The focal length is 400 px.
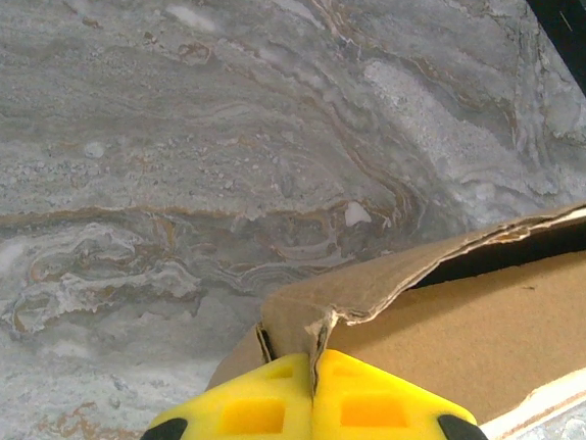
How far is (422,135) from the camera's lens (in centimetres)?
33.3

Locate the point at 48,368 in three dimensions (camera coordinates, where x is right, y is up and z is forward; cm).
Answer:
(-13.2, -8.0, 21.7)

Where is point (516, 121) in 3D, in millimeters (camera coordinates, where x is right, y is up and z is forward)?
(213, 94, 376)

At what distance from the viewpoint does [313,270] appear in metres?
0.279

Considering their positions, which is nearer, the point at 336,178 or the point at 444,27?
the point at 336,178

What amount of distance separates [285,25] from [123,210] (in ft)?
0.597

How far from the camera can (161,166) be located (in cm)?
25.5

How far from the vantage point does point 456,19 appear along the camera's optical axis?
1.212 ft

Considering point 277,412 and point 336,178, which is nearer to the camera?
point 277,412

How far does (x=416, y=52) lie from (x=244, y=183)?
0.198 meters

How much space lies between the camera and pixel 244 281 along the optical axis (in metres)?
0.262

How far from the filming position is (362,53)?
325mm

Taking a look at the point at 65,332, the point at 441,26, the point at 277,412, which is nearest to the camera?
the point at 277,412

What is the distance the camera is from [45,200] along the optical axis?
22.9 centimetres

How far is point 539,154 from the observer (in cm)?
38.1

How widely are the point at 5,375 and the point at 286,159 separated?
0.206 meters

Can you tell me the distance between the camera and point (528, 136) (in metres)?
0.379

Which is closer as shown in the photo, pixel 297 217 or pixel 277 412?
pixel 277 412

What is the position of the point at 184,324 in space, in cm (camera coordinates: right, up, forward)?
(-6.6, -6.3, 24.5)

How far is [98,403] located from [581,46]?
20.36 inches

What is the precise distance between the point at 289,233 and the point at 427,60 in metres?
0.204

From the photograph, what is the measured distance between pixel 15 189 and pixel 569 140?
475 mm

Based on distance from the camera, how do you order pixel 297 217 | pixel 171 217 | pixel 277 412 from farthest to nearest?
pixel 297 217 > pixel 171 217 > pixel 277 412
